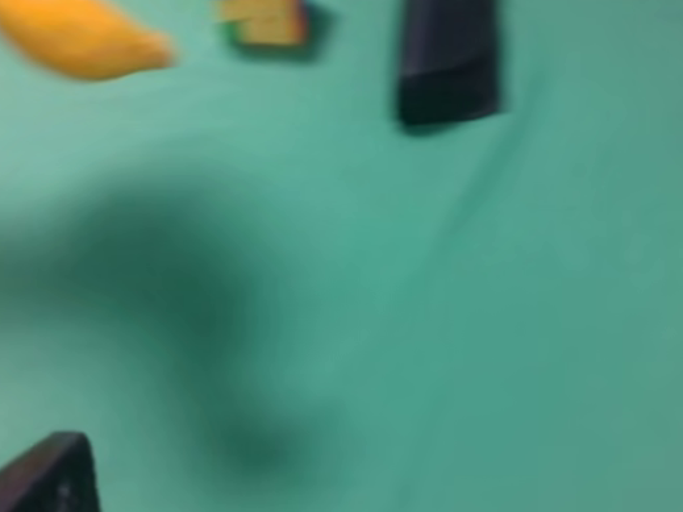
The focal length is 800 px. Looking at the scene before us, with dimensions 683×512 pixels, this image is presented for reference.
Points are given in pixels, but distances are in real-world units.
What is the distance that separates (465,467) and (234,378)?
0.412ft

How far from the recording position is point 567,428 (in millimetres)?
386

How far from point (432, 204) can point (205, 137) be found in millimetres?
158

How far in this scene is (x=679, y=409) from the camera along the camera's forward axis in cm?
38.7

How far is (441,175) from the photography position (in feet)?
1.603

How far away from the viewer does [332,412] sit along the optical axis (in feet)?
1.318

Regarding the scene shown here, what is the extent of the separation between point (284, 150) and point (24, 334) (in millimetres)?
187

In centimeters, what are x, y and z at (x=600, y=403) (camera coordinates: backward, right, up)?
(-39.3, 12.8, -7.3)

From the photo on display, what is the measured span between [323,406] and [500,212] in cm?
15.8

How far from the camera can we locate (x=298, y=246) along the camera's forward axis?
0.466m

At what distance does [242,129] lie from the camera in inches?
20.76

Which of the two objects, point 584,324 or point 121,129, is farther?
point 121,129

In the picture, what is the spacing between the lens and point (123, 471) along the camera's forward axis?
39.1 cm

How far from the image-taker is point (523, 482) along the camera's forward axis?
373 mm

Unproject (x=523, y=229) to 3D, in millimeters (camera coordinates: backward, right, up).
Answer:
(-459, 105, 15)

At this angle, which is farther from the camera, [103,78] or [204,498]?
[204,498]

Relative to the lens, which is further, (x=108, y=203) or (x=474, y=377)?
(x=108, y=203)

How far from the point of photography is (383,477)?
38.0 cm

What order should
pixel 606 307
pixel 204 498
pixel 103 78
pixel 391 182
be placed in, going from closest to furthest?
pixel 103 78
pixel 204 498
pixel 606 307
pixel 391 182

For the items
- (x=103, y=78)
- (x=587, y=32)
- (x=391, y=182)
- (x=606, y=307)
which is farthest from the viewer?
(x=587, y=32)

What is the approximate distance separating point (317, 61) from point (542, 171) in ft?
0.590

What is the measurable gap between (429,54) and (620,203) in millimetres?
148

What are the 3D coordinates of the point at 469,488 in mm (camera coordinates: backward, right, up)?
(-373, 60, -109)
